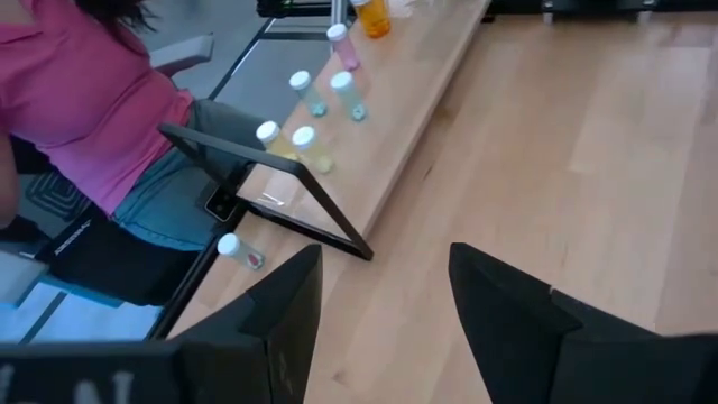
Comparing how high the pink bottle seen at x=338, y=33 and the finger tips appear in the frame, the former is higher.
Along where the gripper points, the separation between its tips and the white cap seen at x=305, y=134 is 301 mm.
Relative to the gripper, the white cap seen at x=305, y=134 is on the left.
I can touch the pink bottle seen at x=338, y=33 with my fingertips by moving 38 mm to the left, 94 mm up and 424 mm forward.
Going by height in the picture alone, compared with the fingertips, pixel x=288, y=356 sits lower.
